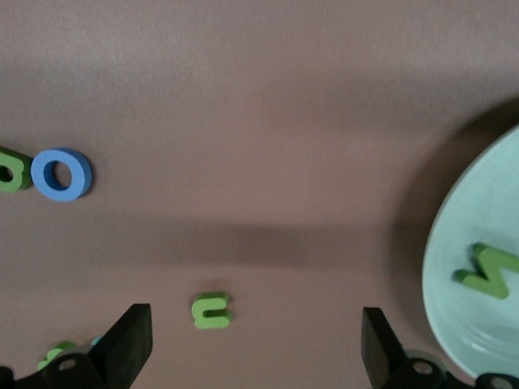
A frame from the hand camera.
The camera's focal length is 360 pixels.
- How far laterally do the gripper fingers have to travel to be aligned with the green plate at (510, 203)?
- right by 6.0 inches
- Forward distance along the approach axis, fingertips to the green plate?
- 2.3 inches
- How much up or down, in end-effector terms, separates the jaws' aim from the green plate?
- up by 1.9 inches
